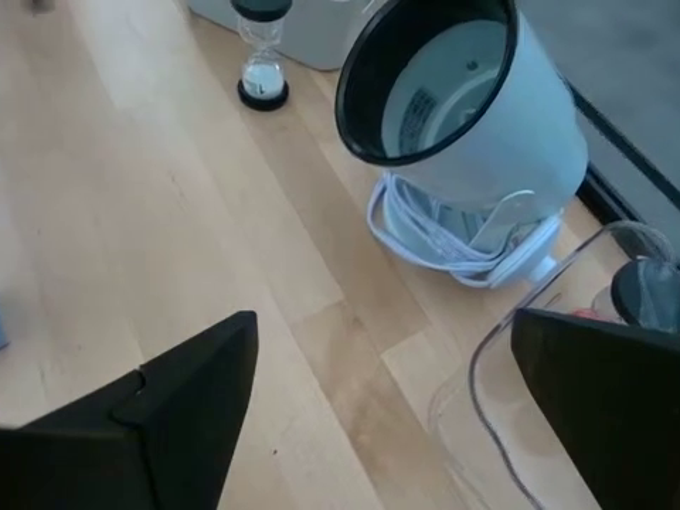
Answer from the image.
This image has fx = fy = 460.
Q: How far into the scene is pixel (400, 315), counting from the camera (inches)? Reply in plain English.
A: The distance between the lens and pixel (400, 315) is 13.5 inches.
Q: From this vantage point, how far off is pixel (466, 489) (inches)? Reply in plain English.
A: The photo places pixel (466, 489) at a depth of 11.5 inches.
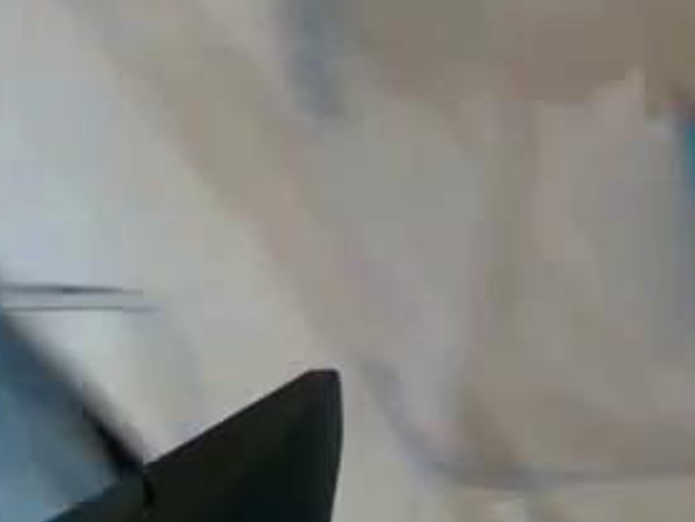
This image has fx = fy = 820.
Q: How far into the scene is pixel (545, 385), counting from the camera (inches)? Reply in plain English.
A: The distance between the lens and pixel (545, 385) is 7.8 inches.
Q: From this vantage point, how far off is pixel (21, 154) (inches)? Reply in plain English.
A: The photo places pixel (21, 154) at a depth of 8.0 inches.
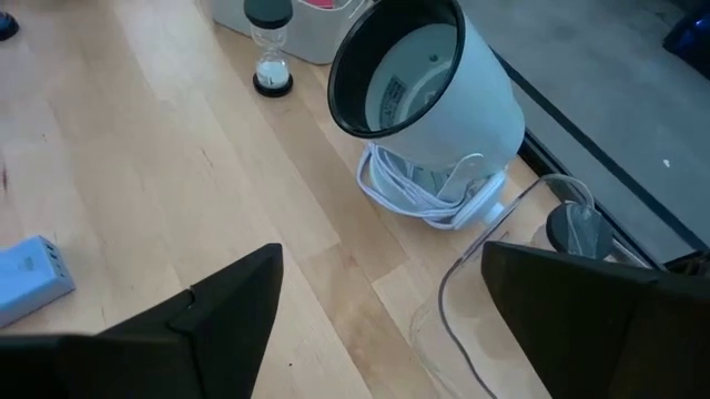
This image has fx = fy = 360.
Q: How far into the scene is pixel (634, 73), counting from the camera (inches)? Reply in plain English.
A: The distance between the lens and pixel (634, 73) is 79.3 inches.
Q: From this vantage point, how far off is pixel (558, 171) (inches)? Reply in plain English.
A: The photo places pixel (558, 171) at a depth of 15.8 inches.
